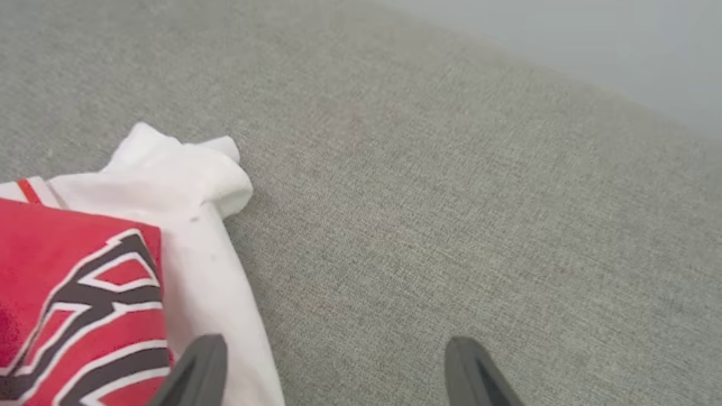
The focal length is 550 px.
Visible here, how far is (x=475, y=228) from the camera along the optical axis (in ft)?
0.759

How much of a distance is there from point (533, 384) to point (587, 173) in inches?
4.47

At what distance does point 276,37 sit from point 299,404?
20.3cm

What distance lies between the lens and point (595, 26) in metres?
0.468

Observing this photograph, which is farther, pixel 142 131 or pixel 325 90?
pixel 325 90

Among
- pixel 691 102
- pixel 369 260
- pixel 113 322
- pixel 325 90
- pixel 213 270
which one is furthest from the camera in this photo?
pixel 691 102

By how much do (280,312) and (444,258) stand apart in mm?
68

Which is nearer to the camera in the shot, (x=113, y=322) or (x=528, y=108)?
(x=113, y=322)

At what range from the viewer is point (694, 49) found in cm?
44.7

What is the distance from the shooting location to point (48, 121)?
24.9cm

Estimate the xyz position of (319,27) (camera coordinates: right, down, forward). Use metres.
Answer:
(-0.024, -0.097, 0.319)

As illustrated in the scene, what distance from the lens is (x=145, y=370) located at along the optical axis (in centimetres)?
12.2

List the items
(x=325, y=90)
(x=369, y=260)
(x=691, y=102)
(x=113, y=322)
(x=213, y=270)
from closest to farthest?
1. (x=113, y=322)
2. (x=213, y=270)
3. (x=369, y=260)
4. (x=325, y=90)
5. (x=691, y=102)

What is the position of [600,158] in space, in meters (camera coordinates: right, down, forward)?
(0.112, -0.020, 0.271)

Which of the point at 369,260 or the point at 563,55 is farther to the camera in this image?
the point at 563,55

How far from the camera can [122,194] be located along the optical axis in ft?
0.593

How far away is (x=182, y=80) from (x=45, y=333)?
6.74 inches

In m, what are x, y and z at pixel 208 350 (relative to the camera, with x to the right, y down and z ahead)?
(-0.028, 0.027, 0.099)

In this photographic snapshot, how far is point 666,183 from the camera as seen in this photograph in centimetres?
26.5

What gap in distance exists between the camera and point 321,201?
0.232 m

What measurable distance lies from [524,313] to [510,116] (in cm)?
11.4

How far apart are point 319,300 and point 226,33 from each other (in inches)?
6.78

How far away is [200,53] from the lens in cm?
28.9
